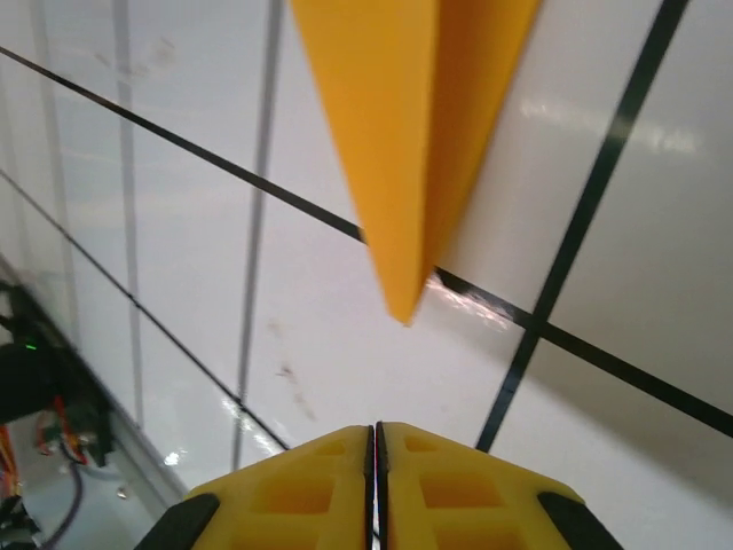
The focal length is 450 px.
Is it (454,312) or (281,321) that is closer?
(454,312)

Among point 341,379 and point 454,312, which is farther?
point 341,379

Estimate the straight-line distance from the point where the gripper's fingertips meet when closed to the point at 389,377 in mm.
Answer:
42

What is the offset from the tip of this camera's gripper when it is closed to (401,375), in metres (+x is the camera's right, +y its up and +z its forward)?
(0.008, 0.007, 0.039)

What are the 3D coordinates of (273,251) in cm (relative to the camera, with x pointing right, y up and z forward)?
(-3.2, 1.0, 15.7)

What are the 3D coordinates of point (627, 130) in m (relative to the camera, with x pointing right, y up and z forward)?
(0.047, 0.027, 0.081)

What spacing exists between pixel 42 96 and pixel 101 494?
0.330 m

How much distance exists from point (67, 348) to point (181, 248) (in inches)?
9.31

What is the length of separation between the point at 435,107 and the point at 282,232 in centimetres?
7.8

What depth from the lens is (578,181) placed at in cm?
8.8

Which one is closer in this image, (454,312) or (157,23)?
(454,312)

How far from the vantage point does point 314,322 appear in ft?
0.498

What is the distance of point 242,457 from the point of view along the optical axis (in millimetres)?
210

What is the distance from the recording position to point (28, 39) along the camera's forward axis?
10.20 inches

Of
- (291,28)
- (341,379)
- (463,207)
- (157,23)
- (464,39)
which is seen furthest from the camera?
(157,23)

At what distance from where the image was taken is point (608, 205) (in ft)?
0.282

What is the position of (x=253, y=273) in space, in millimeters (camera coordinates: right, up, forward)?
(-42, 2, 168)

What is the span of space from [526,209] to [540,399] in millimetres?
44

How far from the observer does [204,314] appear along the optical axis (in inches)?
7.87

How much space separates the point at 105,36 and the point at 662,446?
25.0 centimetres

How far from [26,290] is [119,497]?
20.7cm

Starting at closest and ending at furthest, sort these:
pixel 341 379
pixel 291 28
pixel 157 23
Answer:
1. pixel 291 28
2. pixel 341 379
3. pixel 157 23

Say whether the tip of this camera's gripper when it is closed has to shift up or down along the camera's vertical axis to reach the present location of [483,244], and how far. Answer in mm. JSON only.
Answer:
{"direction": "up", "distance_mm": 43}

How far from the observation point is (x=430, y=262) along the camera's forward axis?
0.334ft

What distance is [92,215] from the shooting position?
0.260 metres

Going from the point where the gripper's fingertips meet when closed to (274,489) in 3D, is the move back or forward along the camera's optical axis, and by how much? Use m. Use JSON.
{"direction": "back", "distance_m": 0.025}

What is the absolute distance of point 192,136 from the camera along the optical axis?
0.566 ft
